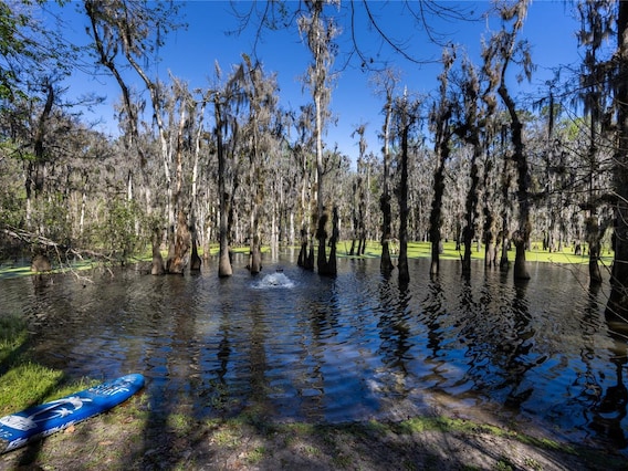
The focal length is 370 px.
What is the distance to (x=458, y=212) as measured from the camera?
50.2 metres

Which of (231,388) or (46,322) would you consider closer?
(231,388)

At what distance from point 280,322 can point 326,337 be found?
95.0 inches

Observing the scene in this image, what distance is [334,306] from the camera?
15.6m

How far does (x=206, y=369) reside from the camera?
27.2 feet

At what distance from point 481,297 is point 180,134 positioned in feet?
70.1

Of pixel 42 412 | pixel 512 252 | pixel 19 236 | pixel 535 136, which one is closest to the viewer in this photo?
pixel 42 412

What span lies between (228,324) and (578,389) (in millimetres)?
9647

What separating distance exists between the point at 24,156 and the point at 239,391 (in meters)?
8.33

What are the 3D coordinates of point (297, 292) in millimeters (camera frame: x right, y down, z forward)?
(-833, 2942, 18886)

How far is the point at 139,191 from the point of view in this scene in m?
53.9

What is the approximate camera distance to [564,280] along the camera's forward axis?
977 inches

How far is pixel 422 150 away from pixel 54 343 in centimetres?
6201

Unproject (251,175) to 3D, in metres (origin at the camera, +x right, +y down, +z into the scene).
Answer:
(-4.91, -4.73, 28.66)

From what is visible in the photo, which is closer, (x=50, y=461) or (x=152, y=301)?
(x=50, y=461)

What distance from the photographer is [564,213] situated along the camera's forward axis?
1781 inches

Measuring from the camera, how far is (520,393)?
288 inches

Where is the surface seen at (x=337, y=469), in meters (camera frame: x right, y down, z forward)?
(0.28, 2.79, 4.36)

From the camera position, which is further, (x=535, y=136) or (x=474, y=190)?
(x=535, y=136)

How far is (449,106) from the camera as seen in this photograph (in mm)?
22631

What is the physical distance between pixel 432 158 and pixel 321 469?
63456mm

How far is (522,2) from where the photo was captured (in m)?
19.4

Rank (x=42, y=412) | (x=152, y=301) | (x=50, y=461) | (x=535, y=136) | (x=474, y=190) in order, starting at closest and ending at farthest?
(x=50, y=461) → (x=42, y=412) → (x=152, y=301) → (x=474, y=190) → (x=535, y=136)
